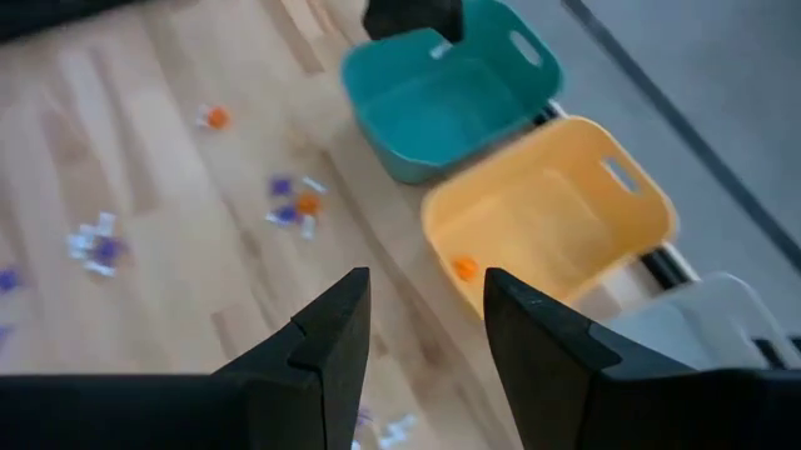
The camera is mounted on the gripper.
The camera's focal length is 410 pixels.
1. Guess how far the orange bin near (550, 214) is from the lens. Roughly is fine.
0.43 m
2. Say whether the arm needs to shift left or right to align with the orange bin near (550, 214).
Right
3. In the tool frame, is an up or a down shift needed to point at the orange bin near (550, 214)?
Down
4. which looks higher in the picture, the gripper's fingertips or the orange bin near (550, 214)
The orange bin near (550, 214)
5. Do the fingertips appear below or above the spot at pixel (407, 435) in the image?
Above
